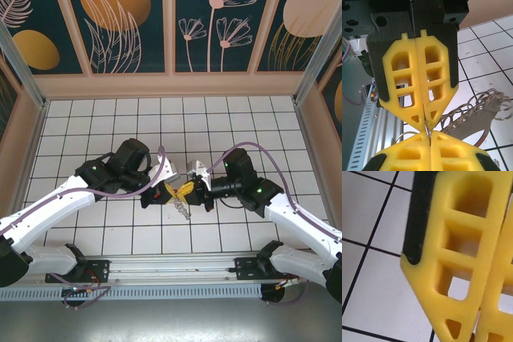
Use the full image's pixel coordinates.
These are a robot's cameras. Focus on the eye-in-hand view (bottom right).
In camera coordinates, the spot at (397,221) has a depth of thirty-seven centimetres.
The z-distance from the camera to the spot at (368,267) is thirty-four centimetres.
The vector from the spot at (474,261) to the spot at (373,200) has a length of thirty-two centimetres.
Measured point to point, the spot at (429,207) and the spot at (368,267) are twenty-seven centimetres apart.
